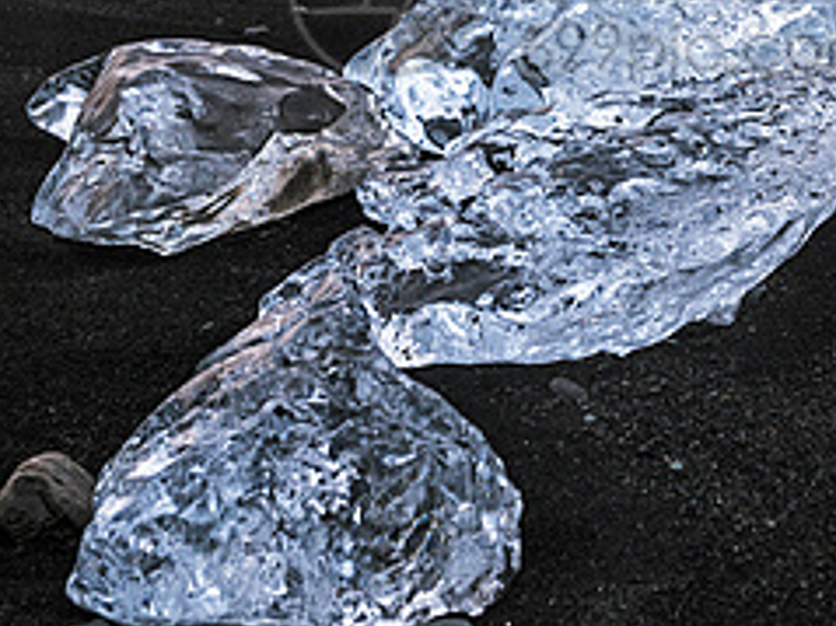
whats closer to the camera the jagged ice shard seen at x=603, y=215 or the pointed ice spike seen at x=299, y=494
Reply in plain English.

Checking the jagged ice shard seen at x=603, y=215 against the pointed ice spike seen at x=299, y=494, the one with less depth is the pointed ice spike.

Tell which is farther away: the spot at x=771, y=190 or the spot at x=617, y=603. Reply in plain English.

Seen from the camera, of the spot at x=771, y=190 and the spot at x=617, y=603 the further one is the spot at x=771, y=190.

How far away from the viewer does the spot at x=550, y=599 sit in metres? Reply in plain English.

Along the camera's viewing axis, the spot at x=550, y=599 is 1.86m out.

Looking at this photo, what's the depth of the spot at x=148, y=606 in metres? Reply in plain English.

Relative to the camera, the spot at x=148, y=606 sits at a depth of 1.83m.

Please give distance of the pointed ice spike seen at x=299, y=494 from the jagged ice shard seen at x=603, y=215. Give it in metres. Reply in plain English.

The pointed ice spike seen at x=299, y=494 and the jagged ice shard seen at x=603, y=215 are 0.41m apart.

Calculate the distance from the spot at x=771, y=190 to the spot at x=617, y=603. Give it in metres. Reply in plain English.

Measured point to point, the spot at x=771, y=190 and the spot at x=617, y=603 are 0.47m apart.

